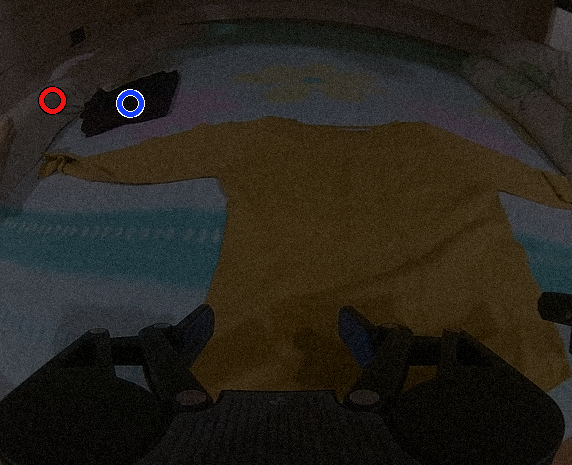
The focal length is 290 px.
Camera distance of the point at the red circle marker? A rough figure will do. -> 44 cm
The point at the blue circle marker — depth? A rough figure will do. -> 50 cm
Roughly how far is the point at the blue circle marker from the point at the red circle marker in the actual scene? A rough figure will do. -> 20 cm
